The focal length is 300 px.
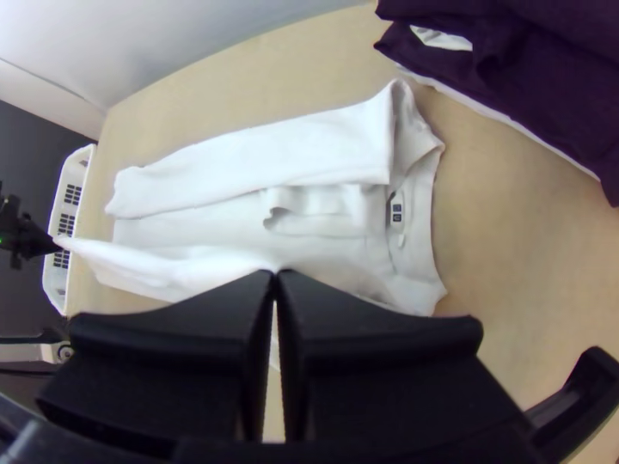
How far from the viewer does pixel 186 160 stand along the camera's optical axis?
0.434 metres

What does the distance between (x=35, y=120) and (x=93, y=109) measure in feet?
1.785

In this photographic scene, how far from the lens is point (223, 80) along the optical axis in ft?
1.480

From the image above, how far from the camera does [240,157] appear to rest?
1.212 ft

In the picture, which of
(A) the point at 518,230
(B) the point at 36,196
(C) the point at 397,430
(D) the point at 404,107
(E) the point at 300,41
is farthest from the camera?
(B) the point at 36,196

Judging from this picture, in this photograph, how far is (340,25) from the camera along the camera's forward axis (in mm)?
355

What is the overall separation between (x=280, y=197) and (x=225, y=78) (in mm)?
287

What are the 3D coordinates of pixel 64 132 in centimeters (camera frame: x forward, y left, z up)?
(121.0, 142.8, 54.3)

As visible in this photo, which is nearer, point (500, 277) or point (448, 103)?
point (500, 277)

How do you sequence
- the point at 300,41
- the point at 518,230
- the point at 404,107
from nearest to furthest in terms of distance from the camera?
1. the point at 518,230
2. the point at 404,107
3. the point at 300,41

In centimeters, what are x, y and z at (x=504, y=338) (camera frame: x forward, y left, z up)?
(21.9, -18.2, -10.3)

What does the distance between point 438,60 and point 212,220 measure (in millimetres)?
345

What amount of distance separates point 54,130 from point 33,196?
41.1 centimetres

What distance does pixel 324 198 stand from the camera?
30.7 cm

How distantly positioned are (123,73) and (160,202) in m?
0.631

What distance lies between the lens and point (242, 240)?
1.206ft

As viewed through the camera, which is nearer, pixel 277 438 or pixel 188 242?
pixel 277 438

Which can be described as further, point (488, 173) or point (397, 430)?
point (488, 173)

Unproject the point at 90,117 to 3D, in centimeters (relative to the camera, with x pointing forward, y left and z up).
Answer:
(107.7, 107.0, 54.1)

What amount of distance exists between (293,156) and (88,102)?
3.959ft

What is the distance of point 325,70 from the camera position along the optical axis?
1.161 feet

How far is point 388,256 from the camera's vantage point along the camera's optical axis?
284mm

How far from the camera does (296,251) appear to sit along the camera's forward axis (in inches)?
12.42
